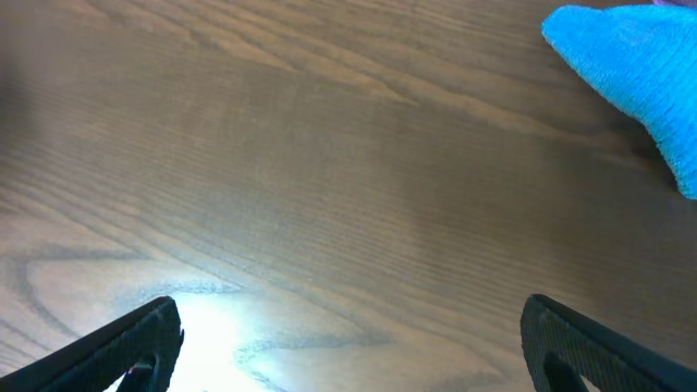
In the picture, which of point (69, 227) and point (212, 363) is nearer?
point (212, 363)

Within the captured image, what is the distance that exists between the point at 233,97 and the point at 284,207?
104 millimetres

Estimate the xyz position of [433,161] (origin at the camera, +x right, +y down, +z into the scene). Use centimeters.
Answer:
(7.0, -2.6, 27.9)

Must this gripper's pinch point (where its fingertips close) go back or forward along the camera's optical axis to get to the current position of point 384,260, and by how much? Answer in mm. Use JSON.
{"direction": "forward", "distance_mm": 170}

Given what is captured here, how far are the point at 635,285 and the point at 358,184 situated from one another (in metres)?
0.216

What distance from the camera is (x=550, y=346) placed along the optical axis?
7.8 centimetres

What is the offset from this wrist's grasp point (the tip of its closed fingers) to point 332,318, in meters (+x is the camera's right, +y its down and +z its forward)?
(-0.009, 0.056, 0.163)

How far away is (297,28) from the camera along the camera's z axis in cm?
30.6

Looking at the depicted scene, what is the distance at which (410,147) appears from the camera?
11.08 inches

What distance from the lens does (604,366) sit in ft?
0.207

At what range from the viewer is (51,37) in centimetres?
31.2

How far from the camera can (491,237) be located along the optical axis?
266 millimetres

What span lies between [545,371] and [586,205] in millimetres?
236

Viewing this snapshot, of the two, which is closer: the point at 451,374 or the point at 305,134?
the point at 451,374

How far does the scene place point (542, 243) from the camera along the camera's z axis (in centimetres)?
26.4

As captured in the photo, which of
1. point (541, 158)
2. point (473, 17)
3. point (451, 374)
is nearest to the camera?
point (451, 374)

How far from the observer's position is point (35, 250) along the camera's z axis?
27.4 centimetres

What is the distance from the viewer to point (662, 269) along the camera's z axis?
0.845ft

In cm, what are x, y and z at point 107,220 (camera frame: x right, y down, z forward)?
(-18.8, 2.1, 27.7)

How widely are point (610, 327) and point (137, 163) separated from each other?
38.0 cm

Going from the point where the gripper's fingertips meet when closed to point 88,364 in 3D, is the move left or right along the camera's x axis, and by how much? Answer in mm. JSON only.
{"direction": "left", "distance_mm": 48}

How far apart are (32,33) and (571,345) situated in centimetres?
44.1

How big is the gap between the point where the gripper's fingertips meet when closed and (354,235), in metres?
0.175

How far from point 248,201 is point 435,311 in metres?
0.163

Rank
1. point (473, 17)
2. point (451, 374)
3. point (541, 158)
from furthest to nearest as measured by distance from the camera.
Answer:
point (473, 17)
point (541, 158)
point (451, 374)

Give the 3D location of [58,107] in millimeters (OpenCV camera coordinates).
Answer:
(-244, -74, 298)
